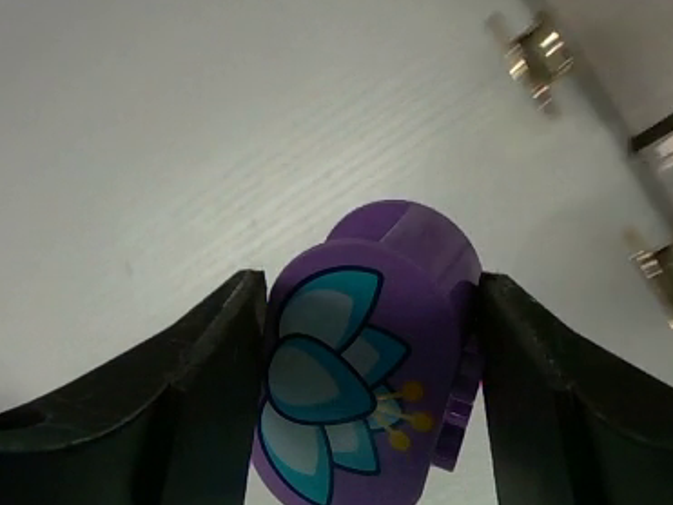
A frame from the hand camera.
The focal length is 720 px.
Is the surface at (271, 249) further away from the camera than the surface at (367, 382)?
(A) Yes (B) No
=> A
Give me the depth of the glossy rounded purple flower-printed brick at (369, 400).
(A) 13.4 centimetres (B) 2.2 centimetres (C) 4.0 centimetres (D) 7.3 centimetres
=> A
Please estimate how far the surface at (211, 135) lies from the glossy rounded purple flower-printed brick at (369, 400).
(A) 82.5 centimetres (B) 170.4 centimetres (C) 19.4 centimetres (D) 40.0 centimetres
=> C
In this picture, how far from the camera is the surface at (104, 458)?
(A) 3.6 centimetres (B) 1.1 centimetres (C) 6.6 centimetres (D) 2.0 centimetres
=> C
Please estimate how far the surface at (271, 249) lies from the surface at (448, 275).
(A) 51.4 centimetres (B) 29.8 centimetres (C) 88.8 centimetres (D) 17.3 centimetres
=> D
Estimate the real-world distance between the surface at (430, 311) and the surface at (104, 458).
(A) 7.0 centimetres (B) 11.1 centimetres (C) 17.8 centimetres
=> A
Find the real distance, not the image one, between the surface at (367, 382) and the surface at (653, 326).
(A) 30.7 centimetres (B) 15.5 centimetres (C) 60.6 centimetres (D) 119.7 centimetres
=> B
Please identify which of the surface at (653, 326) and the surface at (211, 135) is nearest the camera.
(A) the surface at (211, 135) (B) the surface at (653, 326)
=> B
